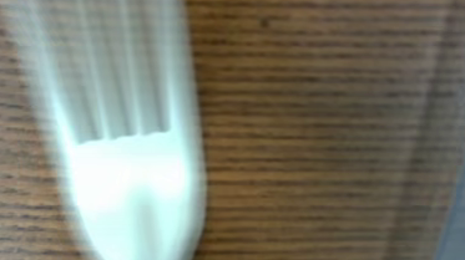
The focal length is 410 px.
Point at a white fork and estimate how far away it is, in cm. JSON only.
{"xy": [100, 24], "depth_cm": 7.4}
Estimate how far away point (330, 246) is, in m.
0.093
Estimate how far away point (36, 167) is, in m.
0.083
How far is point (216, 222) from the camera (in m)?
0.088
